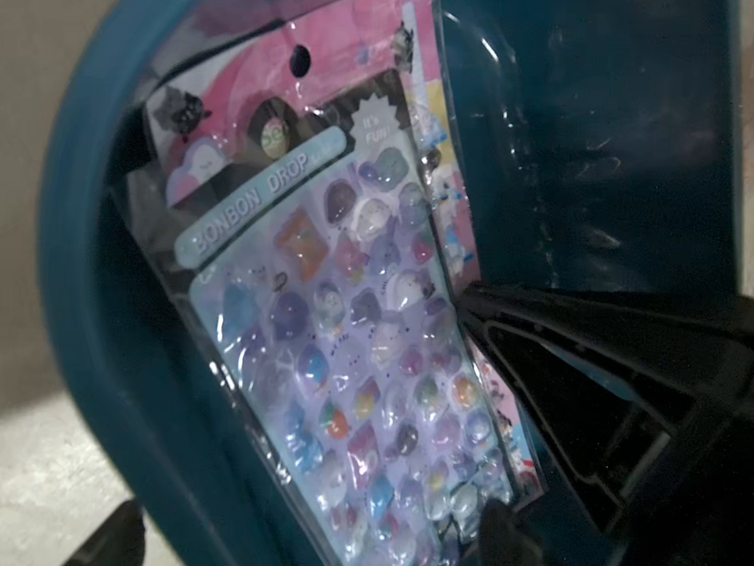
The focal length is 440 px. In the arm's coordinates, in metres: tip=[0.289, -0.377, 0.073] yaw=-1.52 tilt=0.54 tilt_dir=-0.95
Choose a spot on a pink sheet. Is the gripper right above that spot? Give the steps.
Pink sheet: at (320, 65)
Spot straight below the gripper: (261, 436)
Gap right in the picture: about 0.021 m
Gap up in the picture: about 0.095 m
Picture right, in the arm's axes = (cos(yaw), sin(yaw)) = (cos(-1.52), sin(-1.52)) = (0.051, -0.999)
Picture up, in the arm's axes = (-sin(yaw), cos(yaw)) = (0.999, 0.051)
Move = gap right * picture right + gap up * picture up = 0.021 * (0.051, -0.999) + 0.095 * (0.999, 0.051) = (0.096, -0.016) m
New position = tip + move = (0.289, -0.377) + (0.096, -0.016) = (0.385, -0.393) m
Length of the move = sqrt(0.096^2 + (-0.016)^2) = 0.097 m
Lined up (within 0.02 m)? 0.097 >= 0.02, so no
